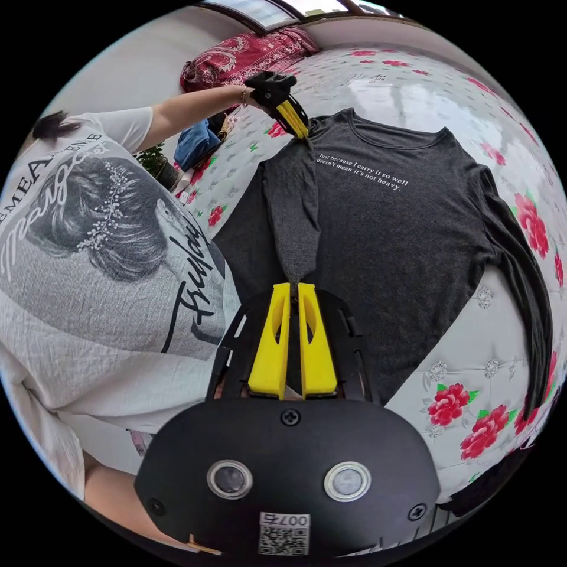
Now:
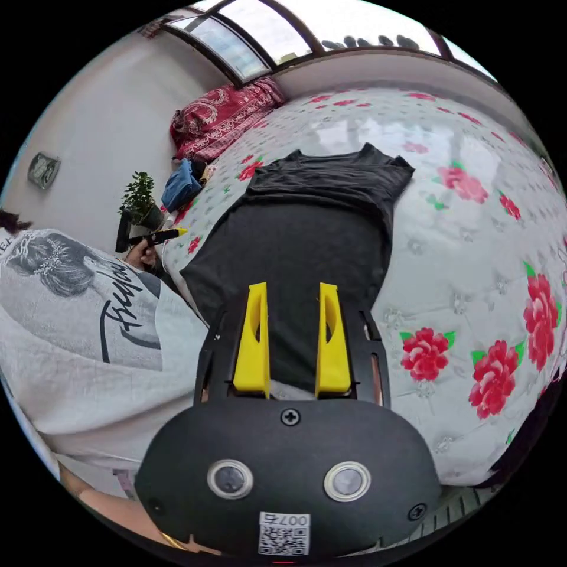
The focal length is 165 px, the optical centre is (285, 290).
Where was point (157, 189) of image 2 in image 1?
[169, 145]
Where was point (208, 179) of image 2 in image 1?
[228, 132]
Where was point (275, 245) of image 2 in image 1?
[326, 247]
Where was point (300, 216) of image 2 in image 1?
[362, 211]
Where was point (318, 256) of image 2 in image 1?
[382, 279]
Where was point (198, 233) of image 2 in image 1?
[219, 200]
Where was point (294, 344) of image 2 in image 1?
hidden
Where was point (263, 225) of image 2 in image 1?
[309, 212]
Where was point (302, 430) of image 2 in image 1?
on the gripper
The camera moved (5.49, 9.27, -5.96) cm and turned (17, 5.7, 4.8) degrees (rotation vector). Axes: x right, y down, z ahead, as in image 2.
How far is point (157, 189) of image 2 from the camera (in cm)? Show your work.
Match in image 1: (169, 145)
Lens distortion: too large to triangulate
Estimated depth ≈ 102.0 cm
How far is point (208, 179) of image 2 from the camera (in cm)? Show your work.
Match in image 1: (228, 132)
Lens distortion: too large to triangulate
Estimated depth ≈ 72.4 cm
